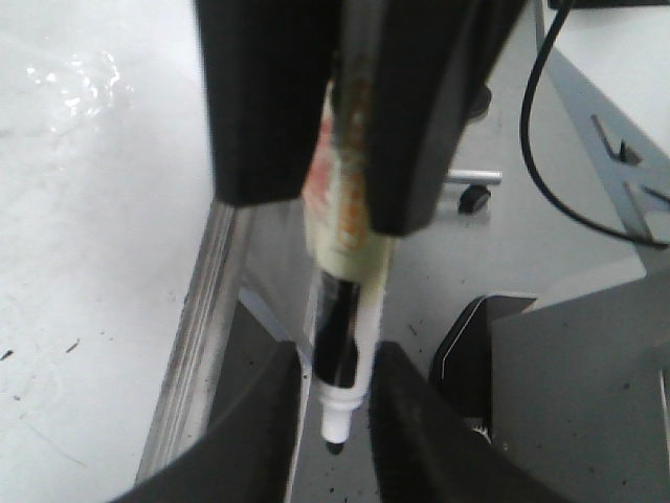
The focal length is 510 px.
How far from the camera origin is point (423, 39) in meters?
0.068

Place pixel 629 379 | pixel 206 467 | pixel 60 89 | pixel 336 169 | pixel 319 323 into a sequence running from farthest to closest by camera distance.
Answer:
pixel 629 379 → pixel 60 89 → pixel 319 323 → pixel 336 169 → pixel 206 467

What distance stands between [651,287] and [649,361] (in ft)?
0.215

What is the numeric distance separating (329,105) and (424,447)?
5.5cm

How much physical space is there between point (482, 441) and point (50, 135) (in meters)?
0.187

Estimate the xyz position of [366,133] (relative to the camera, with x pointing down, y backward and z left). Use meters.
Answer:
(-0.015, -0.079, -0.005)

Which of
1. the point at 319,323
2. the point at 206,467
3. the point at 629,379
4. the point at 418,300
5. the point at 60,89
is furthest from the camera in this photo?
the point at 418,300

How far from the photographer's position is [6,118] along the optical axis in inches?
7.32

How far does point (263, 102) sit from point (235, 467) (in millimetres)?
53

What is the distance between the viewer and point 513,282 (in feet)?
3.331

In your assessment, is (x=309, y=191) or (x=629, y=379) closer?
(x=309, y=191)

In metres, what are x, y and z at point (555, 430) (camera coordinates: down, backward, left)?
(0.219, -0.572, -0.241)

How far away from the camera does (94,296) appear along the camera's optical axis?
19.3 centimetres

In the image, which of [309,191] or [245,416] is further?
[309,191]

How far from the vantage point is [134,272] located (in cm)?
20.5

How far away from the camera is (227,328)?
0.722 feet

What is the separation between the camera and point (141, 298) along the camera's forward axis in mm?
204

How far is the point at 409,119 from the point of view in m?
0.073

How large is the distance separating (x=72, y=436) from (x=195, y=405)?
44 millimetres

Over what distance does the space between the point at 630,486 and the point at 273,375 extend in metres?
0.473

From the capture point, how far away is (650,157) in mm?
373

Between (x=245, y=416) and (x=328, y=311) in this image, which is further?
(x=328, y=311)

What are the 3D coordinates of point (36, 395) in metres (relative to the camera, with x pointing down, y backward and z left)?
(0.055, -0.174, 0.100)
